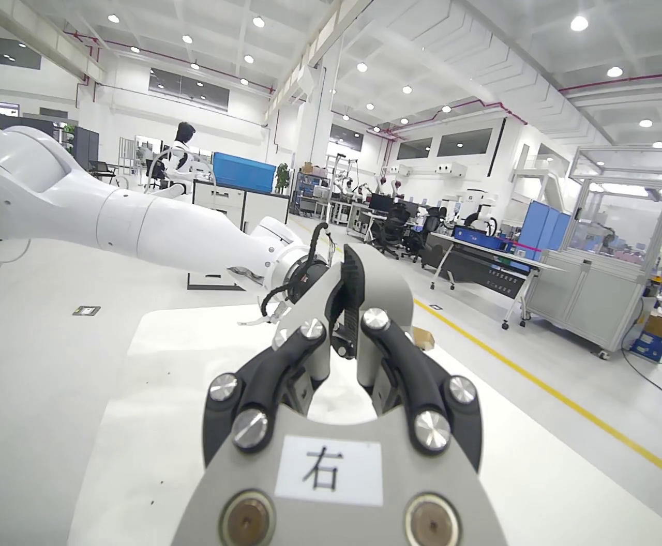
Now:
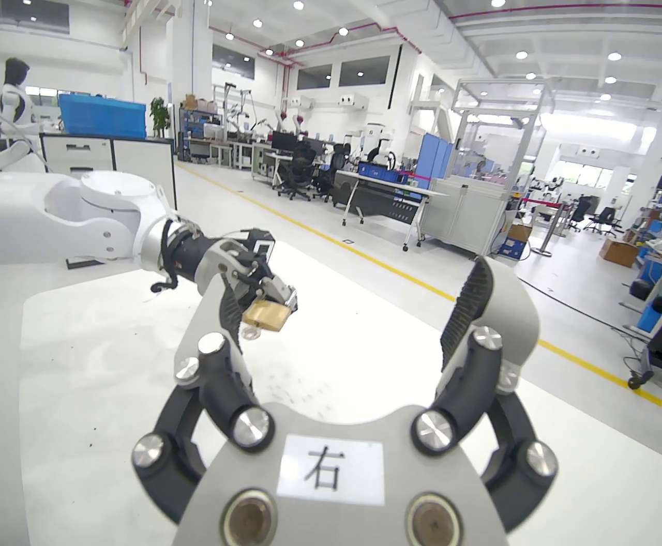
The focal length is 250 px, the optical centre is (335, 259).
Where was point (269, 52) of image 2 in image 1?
[376, 130]
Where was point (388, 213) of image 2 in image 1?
[486, 282]
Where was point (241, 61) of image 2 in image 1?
[352, 137]
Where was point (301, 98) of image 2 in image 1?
[399, 166]
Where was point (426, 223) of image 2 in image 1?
[534, 300]
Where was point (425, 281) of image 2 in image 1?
[532, 371]
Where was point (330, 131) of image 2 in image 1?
[425, 195]
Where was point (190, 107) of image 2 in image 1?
[306, 172]
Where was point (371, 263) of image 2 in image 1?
[462, 336]
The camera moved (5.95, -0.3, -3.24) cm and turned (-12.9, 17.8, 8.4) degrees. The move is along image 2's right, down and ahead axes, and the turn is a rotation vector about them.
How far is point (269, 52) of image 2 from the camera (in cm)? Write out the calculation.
Same point in image 1: (376, 130)
Lens distortion: too large to triangulate
Estimated depth ≈ 563.8 cm
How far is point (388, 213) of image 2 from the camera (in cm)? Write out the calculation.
Same point in image 1: (486, 282)
Lens distortion: small
Without the rotation = (486, 282) rotated by (12.9, -17.8, -8.4) degrees = (393, 211)
Shift in x = 393 - 388 = 5 px, too small to triangulate
Estimated depth ≈ 299.2 cm
